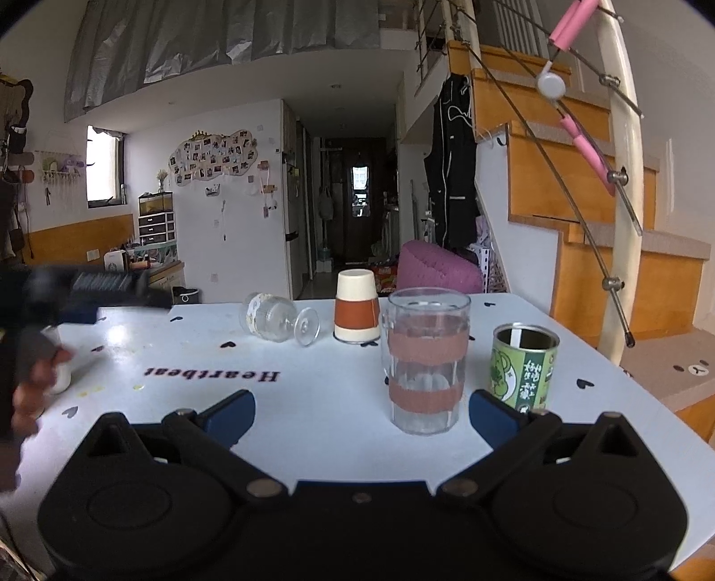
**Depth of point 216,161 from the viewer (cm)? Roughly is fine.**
Approximately 260 centimetres.

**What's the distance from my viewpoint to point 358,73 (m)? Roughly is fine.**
Approximately 2.00 metres.

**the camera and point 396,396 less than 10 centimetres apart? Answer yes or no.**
No.

